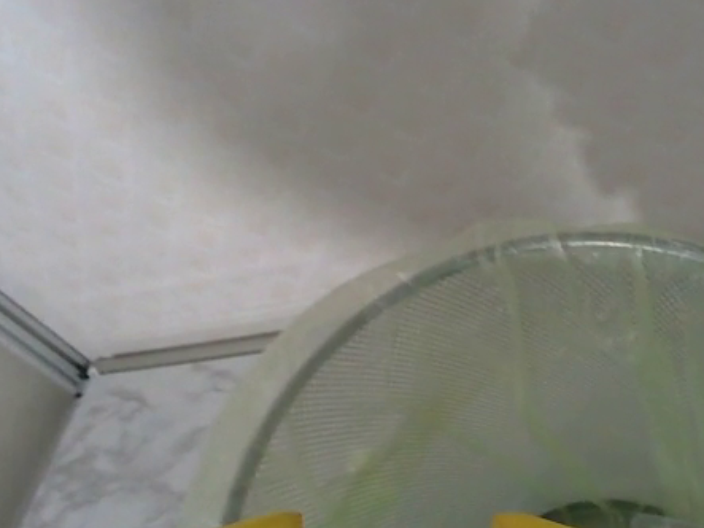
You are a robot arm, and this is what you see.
**Question:** Tell me how far it is between the spot at (250,156) and the lined bin at (553,379). (Unit: cm) No need to be exact. Reply in plain English.
**Answer:** Straight-line distance, the spot at (250,156) to the lined bin at (553,379): 34 cm.

**Question:** Is the spot at (445,178) nearer to the camera than the lined bin at (553,379), or the other way round? Use a full sentence.
**Answer:** Comparing how far the lined bin at (553,379) and the spot at (445,178) are from the camera, the nearer is the lined bin at (553,379).

**Question:** The spot at (32,318) is how far from the camera? (Unit: cm) No need to be exact. Use a full sentence.
**Answer:** Seen from the camera, the spot at (32,318) lies at a depth of 84 cm.

**Question:** How far away from the viewer does the spot at (564,135) sit? (Unit: cm) No need to be exact. Use a full sentence.
**Answer:** Along the camera's viewing axis, the spot at (564,135) is 49 cm out.

**Question:** I want to know how far the spot at (153,142) is from the camera. (Unit: cm) No need to be exact. Use a full sentence.
**Answer:** The camera is separated from the spot at (153,142) by 57 cm.

**Question:** Does the spot at (696,226) fall at a range of less than 100 cm from the camera?
**Answer:** Yes

**Question:** Next, the distance between the spot at (153,142) and the spot at (32,318). (Unit: cm) No need to be exact. Use a full sentence.
**Answer:** The vector from the spot at (153,142) to the spot at (32,318) has a length of 41 cm.

**Question:** Depth of the spot at (483,167) from the viewer? (Unit: cm) No need to be exact. Use a full sentence.
**Answer:** The camera depth at the spot at (483,167) is 53 cm.

